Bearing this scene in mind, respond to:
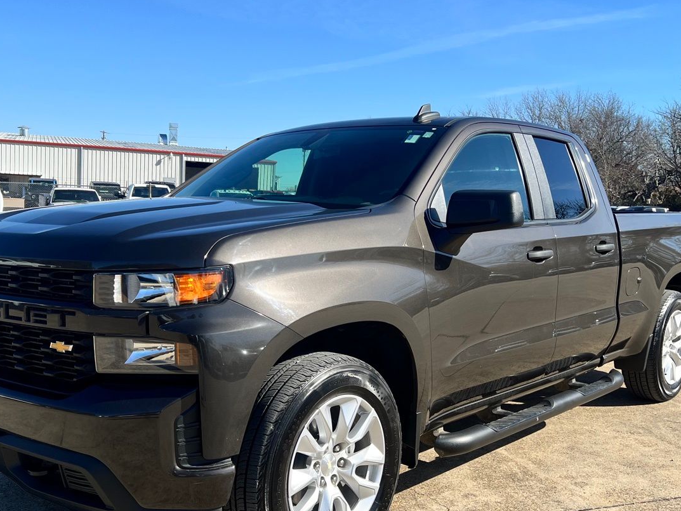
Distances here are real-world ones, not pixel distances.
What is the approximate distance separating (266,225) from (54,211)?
110 cm

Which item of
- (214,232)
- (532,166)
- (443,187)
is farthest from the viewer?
(532,166)

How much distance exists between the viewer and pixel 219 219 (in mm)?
3124

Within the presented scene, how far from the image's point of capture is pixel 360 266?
123 inches

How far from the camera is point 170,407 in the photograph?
8.38 ft

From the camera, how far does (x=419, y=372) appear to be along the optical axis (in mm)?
3371

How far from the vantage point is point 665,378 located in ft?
18.8

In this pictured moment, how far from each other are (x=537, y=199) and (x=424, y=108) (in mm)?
806

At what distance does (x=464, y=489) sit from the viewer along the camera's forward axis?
4007 mm

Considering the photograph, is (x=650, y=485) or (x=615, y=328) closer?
(x=650, y=485)

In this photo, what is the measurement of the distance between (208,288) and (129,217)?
661mm

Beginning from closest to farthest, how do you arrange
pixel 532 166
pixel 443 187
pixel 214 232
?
pixel 214 232
pixel 443 187
pixel 532 166

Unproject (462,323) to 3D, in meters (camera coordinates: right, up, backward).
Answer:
(0.56, -0.31, -3.58)

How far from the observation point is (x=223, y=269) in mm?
2693

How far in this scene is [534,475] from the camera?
4.26m

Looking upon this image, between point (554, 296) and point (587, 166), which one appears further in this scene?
point (587, 166)

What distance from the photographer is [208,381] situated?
2.59m

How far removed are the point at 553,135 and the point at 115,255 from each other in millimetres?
3031

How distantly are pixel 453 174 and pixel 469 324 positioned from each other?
0.74 meters

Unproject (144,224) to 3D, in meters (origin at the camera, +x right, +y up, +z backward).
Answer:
(-0.74, 0.12, -2.94)

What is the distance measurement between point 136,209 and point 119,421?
1111 millimetres

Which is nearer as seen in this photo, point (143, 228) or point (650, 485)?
point (143, 228)

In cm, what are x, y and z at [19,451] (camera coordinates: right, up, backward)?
(-115, -70, -275)
